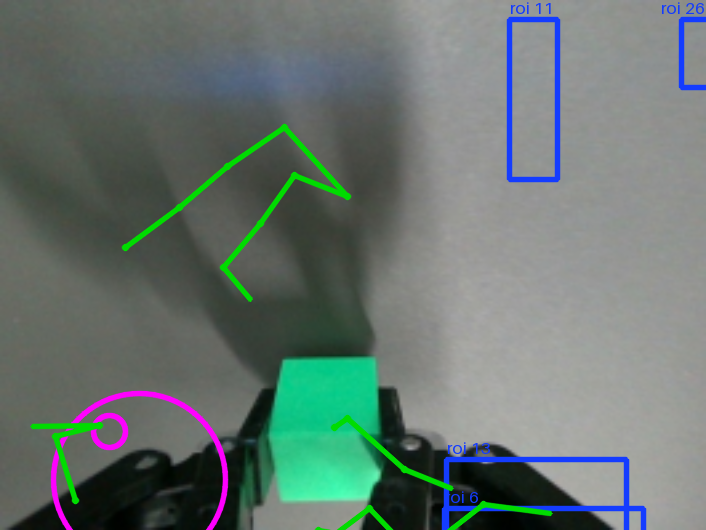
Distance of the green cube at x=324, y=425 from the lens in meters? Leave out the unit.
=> 0.135
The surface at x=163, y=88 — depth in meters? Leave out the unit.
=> 0.115
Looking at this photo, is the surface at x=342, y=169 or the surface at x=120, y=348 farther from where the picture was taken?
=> surface at x=120, y=348
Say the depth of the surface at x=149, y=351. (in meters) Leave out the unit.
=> 0.161
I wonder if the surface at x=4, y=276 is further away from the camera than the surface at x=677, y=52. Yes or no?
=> yes
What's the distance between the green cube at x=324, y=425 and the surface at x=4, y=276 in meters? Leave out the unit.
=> 0.118
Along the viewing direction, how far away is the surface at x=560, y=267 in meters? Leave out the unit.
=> 0.148
